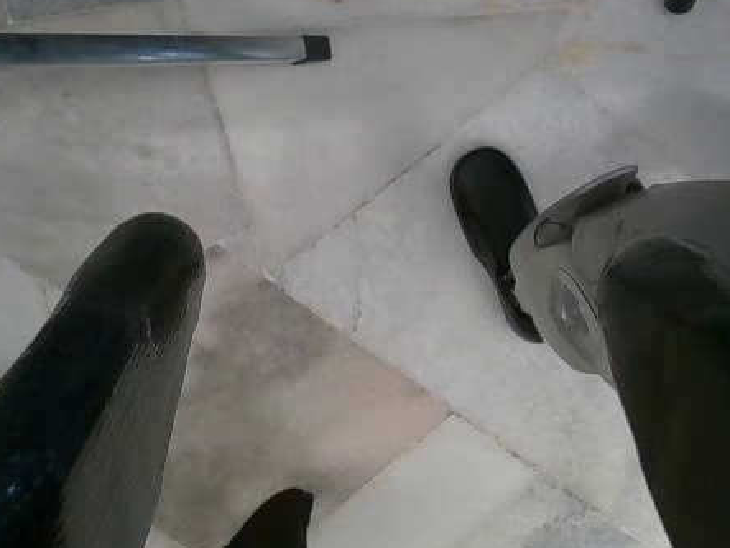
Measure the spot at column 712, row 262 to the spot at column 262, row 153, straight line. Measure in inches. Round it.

~20in.

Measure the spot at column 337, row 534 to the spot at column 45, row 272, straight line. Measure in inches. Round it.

~14in.

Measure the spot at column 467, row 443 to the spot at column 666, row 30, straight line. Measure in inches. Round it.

~15in.

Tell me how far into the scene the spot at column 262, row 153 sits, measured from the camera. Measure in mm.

~575mm.

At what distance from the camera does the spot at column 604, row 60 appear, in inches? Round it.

~21in.

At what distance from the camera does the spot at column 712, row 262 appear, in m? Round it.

~0.09m.

